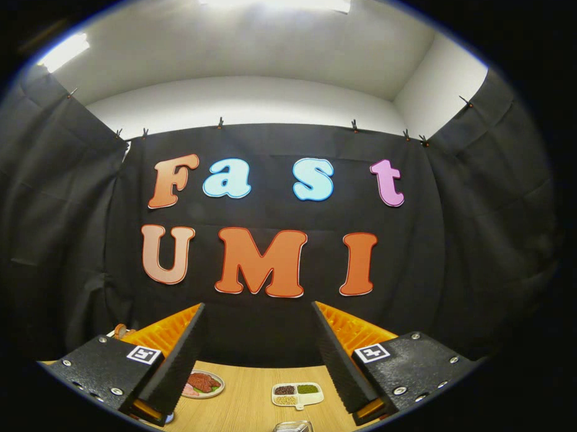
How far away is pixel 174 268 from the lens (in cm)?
72.2

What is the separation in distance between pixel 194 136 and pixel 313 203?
74.0 cm

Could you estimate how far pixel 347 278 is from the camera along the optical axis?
0.76 meters

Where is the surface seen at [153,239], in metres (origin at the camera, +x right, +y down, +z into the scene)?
(-0.594, 0.120, 0.753)

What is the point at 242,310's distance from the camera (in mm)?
690

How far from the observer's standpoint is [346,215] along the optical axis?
836 millimetres

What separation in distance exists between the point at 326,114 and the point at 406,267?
6.123 feet

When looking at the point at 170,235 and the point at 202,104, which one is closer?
the point at 170,235

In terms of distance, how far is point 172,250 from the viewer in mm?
747

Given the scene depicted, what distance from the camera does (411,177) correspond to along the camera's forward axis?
92.5cm

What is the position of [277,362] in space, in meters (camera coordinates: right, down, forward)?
(-0.015, 0.690, 0.628)

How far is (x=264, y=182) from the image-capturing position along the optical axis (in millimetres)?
851

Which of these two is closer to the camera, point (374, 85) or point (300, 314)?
point (300, 314)

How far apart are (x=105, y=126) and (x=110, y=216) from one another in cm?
63.8

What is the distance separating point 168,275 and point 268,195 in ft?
1.89

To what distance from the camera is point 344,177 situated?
2.911 feet

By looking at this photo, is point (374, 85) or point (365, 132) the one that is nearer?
point (365, 132)

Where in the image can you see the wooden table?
[249,399]
